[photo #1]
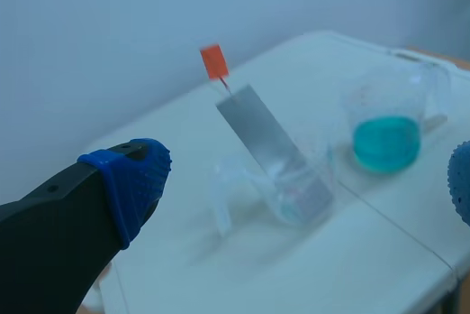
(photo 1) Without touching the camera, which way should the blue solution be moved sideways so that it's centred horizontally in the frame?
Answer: Left.
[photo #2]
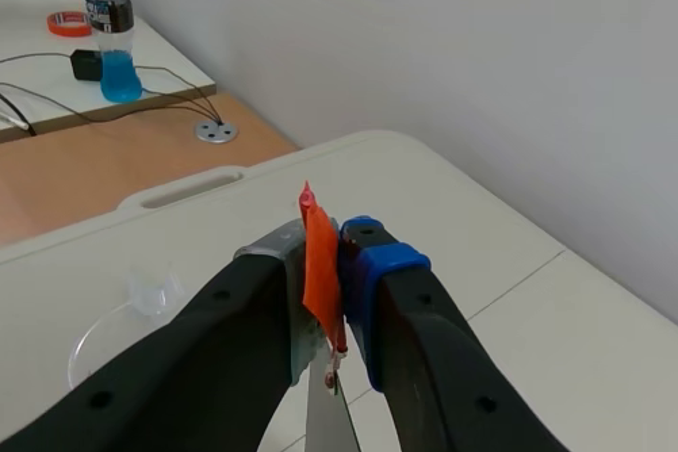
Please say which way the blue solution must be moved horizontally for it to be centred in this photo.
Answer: Right.
